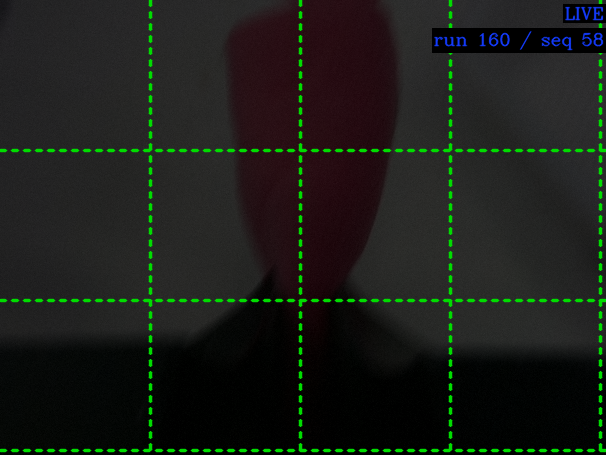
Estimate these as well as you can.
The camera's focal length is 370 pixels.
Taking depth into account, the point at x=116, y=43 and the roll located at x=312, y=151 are 0.423 m apart.
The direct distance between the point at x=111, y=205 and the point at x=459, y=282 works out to 0.367 m.
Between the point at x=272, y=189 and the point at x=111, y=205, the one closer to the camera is the point at x=272, y=189.
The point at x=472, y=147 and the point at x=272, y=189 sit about 0.288 m from each other.
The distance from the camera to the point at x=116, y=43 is 0.421 m.
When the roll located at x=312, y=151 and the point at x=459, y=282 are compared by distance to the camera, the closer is the roll located at x=312, y=151.
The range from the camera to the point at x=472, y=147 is 0.348 m.
